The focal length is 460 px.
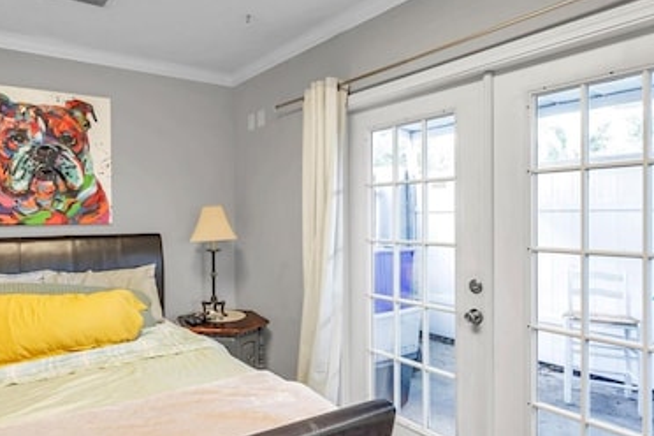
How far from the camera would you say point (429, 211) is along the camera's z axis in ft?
8.19

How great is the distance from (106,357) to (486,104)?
208cm

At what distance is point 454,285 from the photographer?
2.40 m

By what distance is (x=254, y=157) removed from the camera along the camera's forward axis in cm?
356

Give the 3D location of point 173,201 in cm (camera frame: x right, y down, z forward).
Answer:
(-121, -13, 343)

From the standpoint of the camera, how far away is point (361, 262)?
9.28 feet

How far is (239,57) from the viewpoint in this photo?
334 centimetres

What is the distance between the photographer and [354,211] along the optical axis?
2.86 metres

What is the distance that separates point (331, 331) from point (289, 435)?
5.12 ft

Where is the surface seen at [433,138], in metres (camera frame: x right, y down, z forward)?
(0.52, -0.41, 2.48)

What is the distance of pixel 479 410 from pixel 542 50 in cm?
160

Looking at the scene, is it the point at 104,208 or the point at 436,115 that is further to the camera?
the point at 104,208

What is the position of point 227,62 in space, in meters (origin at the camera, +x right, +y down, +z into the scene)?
(-0.78, -1.19, 3.43)

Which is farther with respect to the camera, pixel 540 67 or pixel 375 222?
pixel 375 222

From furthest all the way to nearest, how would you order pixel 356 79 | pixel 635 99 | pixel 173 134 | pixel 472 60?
pixel 173 134 > pixel 356 79 > pixel 472 60 > pixel 635 99

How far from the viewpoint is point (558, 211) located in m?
2.08

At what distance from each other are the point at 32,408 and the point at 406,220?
195 cm

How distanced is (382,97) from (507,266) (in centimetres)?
107

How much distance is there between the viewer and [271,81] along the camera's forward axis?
11.1ft

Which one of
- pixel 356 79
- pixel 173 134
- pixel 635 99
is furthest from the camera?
pixel 173 134

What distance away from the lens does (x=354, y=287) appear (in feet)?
9.38

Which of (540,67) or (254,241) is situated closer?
(540,67)

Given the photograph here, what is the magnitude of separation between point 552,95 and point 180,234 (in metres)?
2.56
